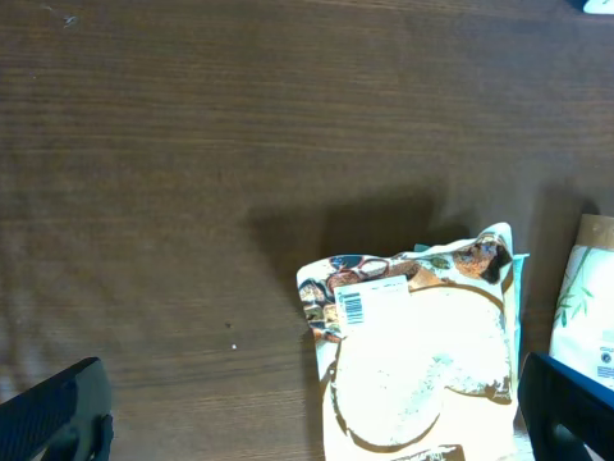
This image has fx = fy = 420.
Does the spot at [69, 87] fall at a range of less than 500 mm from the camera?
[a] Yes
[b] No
a
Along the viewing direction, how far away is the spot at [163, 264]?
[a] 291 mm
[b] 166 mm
a
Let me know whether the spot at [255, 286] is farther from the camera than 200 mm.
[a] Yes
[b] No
a
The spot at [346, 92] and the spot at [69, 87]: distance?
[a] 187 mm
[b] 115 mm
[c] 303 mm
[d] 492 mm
a
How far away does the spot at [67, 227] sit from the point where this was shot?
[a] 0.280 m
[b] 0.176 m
a
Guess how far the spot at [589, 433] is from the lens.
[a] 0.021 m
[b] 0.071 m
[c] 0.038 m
b
